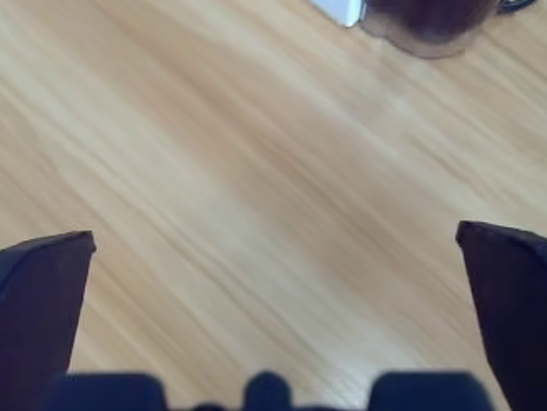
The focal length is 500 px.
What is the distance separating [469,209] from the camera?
305mm

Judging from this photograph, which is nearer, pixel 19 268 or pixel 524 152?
pixel 19 268

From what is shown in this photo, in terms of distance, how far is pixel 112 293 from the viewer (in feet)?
1.006

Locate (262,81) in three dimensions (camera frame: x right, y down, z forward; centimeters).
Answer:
(-0.7, -8.1, 33.6)

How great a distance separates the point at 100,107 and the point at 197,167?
80 millimetres

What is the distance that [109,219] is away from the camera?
31.9 cm

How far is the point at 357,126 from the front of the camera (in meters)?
0.323

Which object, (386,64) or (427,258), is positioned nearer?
(427,258)

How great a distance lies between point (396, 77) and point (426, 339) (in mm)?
166

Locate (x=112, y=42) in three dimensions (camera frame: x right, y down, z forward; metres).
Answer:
(-0.111, -0.111, 0.352)

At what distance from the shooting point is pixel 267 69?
338 mm

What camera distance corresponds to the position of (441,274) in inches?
11.66

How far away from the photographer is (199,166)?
1.064ft

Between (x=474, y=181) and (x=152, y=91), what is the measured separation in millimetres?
216

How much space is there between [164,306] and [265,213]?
8.6cm

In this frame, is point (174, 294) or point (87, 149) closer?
point (174, 294)

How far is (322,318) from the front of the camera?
0.966 feet

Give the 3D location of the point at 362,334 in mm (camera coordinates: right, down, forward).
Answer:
(53, 77, 290)

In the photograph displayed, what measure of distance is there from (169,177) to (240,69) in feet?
0.285

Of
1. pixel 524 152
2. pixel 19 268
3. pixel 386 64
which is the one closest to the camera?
pixel 19 268

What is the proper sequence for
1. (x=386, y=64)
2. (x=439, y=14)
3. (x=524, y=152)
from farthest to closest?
(x=386, y=64)
(x=524, y=152)
(x=439, y=14)

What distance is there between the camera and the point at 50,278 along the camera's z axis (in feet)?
0.326
